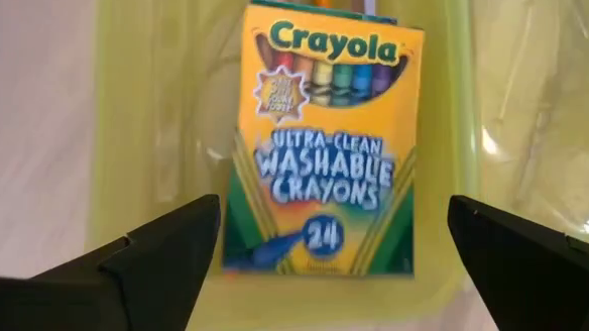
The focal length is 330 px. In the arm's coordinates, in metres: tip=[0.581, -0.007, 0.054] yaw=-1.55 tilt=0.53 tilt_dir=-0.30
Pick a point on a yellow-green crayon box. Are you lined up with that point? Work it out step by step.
Yellow-green crayon box: at (320, 219)
Where the gripper would land: (327, 205)
Error right in the picture ≈ -0.002 m
Error up in the picture ≈ -0.005 m
Picture right, in the arm's axes = (cos(yaw), sin(yaw)) = (cos(-1.55), sin(-1.55)) = (0.021, -1.000)
Picture up, in the arm's axes = (-sin(yaw), cos(yaw)) = (1.000, 0.021)
Move = error right · picture right + error up · picture up = -0.002 · (0.021, -1.000) + (-0.005) · (1.000, 0.021) = (-0.005, 0.002) m
Goal = tip + move = (0.581, -0.007) + (-0.005, 0.002) = (0.576, -0.005) m
Length of the move = √((-0.005)² + 0.002²) = 0.005 m
Lined up (within 0.02 m)? 0.005 < 0.02, so yes
